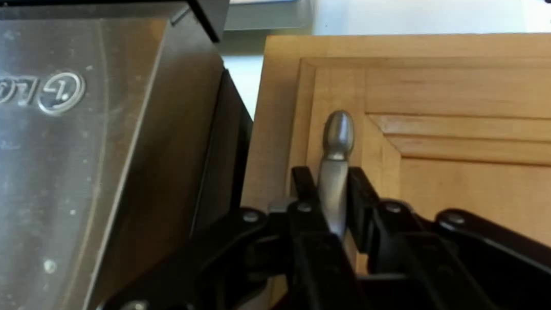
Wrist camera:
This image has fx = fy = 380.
Question: pixel x=213, y=196 further from lens than pixel x=257, y=181
True or false?
Answer: false

Question: pixel x=394, y=61 further from lens than pixel x=127, y=280
True or false?
Answer: true

Question: pixel x=75, y=145 further from lens than pixel x=510, y=45
True or false?
Answer: false

Question: What is the distance between the camera and pixel x=483, y=136?
Answer: about 19.0 cm

Question: Distance, pixel x=127, y=280 to pixel x=394, y=61?
Answer: about 17.4 cm

